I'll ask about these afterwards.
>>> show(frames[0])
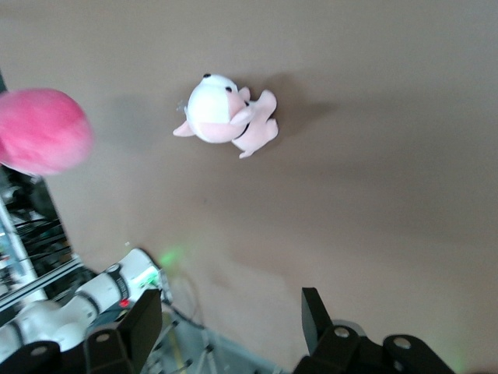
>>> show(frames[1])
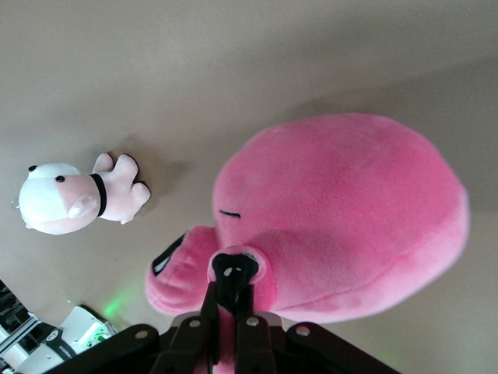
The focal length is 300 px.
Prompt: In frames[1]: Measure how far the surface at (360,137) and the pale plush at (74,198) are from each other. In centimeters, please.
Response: 40.0 cm

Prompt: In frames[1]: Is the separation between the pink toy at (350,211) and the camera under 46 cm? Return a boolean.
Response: true

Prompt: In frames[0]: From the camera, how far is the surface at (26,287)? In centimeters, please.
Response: 144.7 cm

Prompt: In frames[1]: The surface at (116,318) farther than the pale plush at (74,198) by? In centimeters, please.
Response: 56.0 cm

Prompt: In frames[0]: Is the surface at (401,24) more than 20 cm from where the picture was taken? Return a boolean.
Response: true

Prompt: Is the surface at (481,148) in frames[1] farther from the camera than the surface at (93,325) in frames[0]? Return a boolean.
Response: false

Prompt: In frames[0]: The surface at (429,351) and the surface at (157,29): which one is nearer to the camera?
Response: the surface at (429,351)

